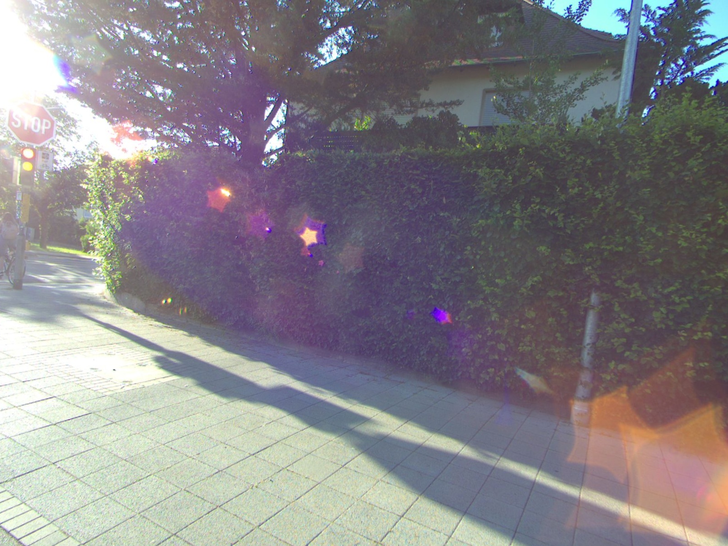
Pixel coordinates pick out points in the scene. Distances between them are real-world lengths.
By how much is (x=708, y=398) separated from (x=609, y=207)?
2025 mm

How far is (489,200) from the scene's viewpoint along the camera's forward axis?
17.0ft

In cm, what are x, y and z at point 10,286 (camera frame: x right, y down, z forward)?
(-893, 33, 1114)

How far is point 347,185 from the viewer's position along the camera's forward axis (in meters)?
6.28

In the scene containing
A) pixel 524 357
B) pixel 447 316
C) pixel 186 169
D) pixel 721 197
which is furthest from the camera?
pixel 186 169

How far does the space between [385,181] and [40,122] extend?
8.75 metres

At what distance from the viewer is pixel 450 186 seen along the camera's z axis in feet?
18.0

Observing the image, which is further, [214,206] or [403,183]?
[214,206]

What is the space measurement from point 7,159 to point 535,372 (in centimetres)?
3459

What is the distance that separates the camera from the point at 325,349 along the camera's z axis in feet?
21.5

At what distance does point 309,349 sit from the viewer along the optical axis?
6.67m

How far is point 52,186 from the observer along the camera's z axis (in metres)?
31.1

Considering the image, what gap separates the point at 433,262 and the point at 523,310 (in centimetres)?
120

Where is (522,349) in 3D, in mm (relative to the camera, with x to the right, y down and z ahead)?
(1810, 842, 5166)

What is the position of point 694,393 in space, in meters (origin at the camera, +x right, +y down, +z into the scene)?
(3.22, 1.13, 4.42)

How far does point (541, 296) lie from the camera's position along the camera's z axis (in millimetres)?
5062

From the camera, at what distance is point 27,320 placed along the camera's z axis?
6886 mm

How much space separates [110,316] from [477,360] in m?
6.38

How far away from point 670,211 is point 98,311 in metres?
8.86

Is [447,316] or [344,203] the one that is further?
[344,203]

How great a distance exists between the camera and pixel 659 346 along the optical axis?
4518 mm

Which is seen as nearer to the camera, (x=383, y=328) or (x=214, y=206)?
(x=383, y=328)

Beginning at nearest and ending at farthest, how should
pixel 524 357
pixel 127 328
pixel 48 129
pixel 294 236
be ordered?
pixel 524 357, pixel 294 236, pixel 127 328, pixel 48 129
